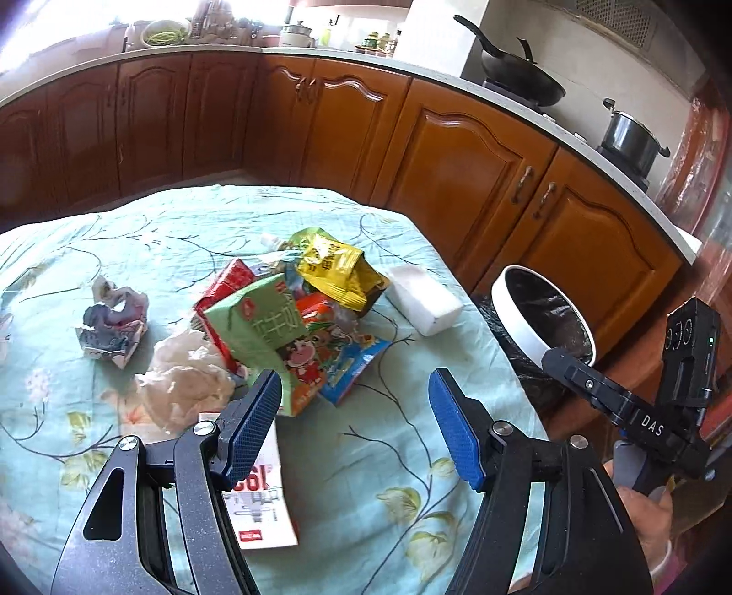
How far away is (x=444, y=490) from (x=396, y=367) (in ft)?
0.380

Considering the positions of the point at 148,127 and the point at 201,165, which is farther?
the point at 201,165

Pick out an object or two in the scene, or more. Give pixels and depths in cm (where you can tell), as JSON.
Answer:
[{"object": "green carton", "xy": [270, 321], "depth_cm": 16.1}, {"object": "wok", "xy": [522, 73]}, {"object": "white-rimmed bin", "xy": [526, 316]}, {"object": "white foam block", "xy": [423, 300], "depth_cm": 26.5}, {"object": "yellow snack bag", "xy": [339, 270], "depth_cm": 21.6}, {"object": "flat white leaflet", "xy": [266, 494], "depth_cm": 12.2}]

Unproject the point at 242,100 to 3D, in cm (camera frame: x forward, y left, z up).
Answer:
(109.8, 56.3, 102.9)

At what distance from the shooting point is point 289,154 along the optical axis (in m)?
1.121

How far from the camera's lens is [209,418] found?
0.141 m

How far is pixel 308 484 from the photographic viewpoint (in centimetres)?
15.5

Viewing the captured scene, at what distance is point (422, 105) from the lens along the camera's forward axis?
0.661 meters

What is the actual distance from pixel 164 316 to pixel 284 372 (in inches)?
5.35

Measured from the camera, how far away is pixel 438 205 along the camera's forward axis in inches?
30.64

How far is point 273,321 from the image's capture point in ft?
0.534

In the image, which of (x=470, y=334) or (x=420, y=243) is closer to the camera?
(x=470, y=334)

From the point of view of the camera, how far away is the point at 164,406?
13.2 cm

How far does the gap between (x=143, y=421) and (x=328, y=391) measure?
0.463 ft

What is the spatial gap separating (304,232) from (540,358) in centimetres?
31.8

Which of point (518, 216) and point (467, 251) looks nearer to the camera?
point (518, 216)

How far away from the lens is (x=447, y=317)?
26.5 centimetres

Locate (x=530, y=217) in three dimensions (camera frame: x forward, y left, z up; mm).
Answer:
(604, -462, 215)
